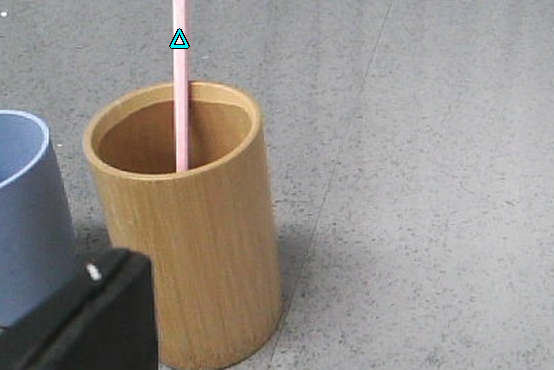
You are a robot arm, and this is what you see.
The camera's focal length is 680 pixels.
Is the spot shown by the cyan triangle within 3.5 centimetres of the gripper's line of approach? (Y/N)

N

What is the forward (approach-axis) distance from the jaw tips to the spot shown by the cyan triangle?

22.9 centimetres

